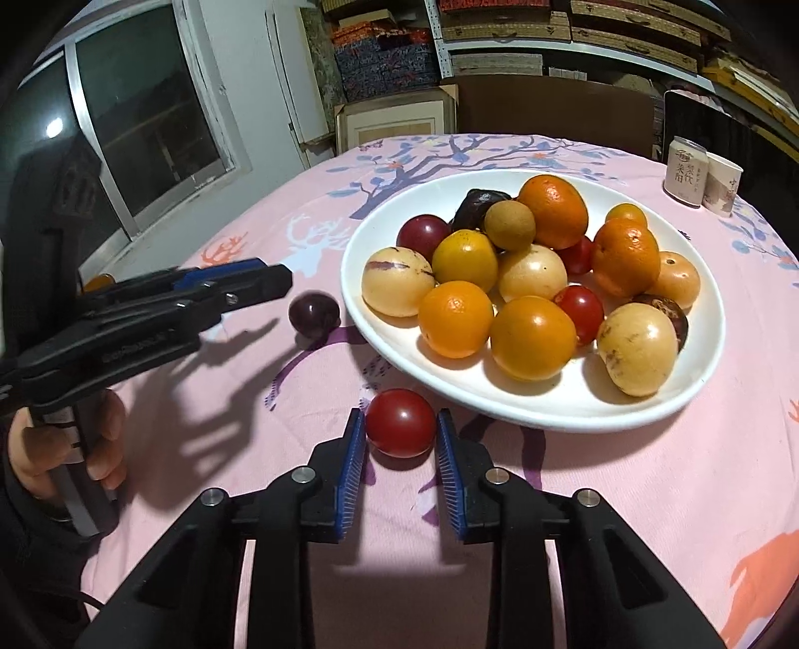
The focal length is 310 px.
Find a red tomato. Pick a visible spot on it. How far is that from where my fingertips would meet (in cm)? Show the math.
Where the fingertips would meet: pixel (404, 425), depth ≈ 12.9 cm
Red tomato: pixel (400, 422), depth ≈ 11.7 cm
Ahead = object depth - fingertip depth = 11.7 - 12.9 = -1.2 cm
Right of the fingertips ≈ -0.2 cm
Down from the fingertips ≈ -0.5 cm
Straight-line distance = sqrt(ahead^2 + right^2 + down^2) = sqrt((-1.2)^2 + (-0.2)^2 + (-0.5)^2) = 1.3 cm
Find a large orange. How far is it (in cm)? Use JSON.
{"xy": [559, 208], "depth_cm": 13.9}
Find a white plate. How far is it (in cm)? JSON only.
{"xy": [581, 400], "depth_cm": 12.2}
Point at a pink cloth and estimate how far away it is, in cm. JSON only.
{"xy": [212, 406], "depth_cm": 17.3}
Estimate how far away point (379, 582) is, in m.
0.095
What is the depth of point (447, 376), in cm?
14.1
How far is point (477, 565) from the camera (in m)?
0.094
